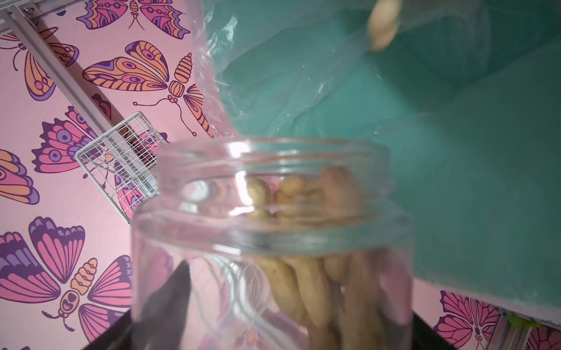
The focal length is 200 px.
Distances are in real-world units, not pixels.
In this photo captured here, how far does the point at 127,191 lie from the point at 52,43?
34.5cm

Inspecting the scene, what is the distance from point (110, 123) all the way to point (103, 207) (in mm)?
154

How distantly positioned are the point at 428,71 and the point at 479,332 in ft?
1.92

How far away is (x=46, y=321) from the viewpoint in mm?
337

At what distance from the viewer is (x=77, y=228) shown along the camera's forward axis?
36.7 cm

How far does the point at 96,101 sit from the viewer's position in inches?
16.46

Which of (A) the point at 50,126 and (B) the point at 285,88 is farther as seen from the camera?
(A) the point at 50,126

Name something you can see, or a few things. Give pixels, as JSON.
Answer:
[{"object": "bin", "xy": [455, 181]}, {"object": "open jar", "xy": [273, 187]}]

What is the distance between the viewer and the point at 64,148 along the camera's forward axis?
0.38 metres

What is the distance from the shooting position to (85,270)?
35.8 cm

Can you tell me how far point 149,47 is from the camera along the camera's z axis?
47.2 cm

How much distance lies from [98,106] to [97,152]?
8.7 cm

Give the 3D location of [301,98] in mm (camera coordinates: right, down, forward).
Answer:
(33, -75, 215)

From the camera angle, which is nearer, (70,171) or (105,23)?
(70,171)

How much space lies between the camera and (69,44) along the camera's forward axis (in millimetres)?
425

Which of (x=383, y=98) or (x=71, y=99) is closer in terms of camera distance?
(x=383, y=98)

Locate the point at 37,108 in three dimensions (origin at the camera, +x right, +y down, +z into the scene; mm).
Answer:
(-460, -116, 386)

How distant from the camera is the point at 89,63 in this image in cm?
42.9
